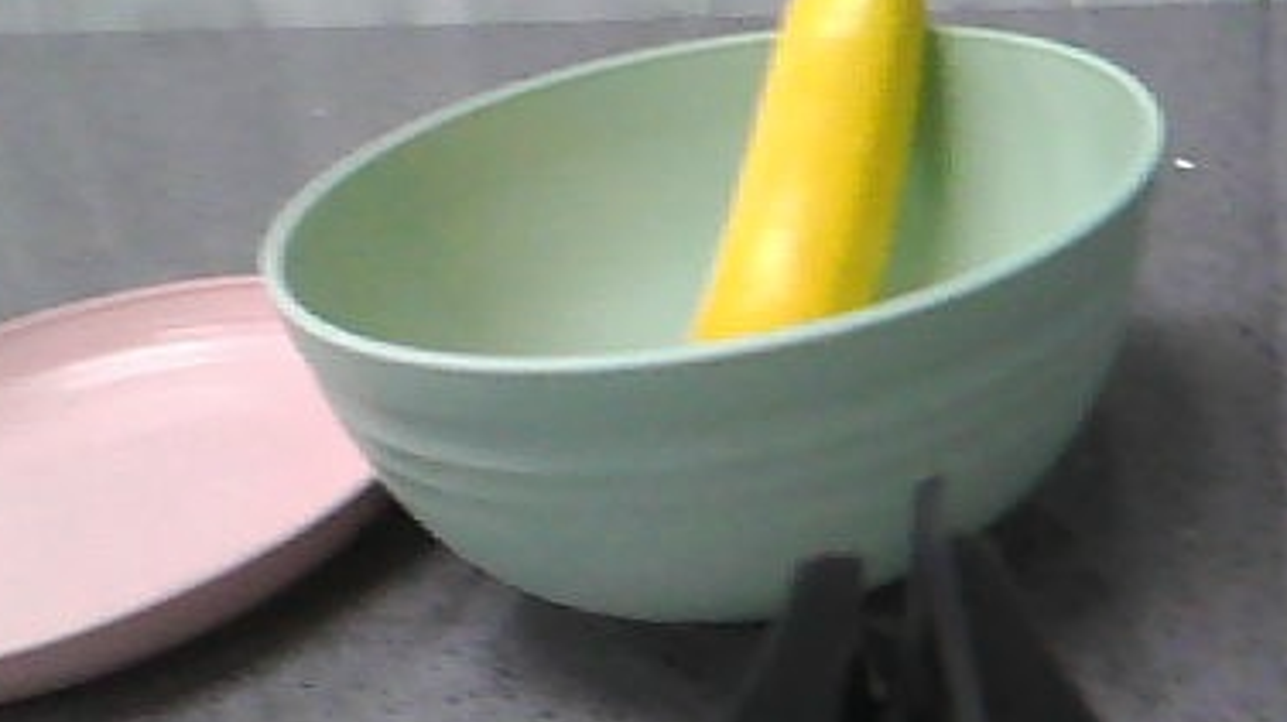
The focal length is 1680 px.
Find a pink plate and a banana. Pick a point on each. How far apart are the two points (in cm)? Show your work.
Pink plate: pixel (46, 497), depth ~ 47.1 cm
Banana: pixel (806, 237), depth ~ 41.5 cm
Gap across the image ~ 22.5 cm
Depth gap = 47.1 - 41.5 = 5.6 cm
Total distance = sqrt(gap across the image**2 + depth gap**2) = sqrt(22.5**2 + 5.6**2) = 23.2 cm
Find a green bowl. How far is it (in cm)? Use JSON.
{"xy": [487, 282], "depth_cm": 44.8}
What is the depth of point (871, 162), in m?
0.43
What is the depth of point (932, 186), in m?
0.46
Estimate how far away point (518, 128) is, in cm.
46.0
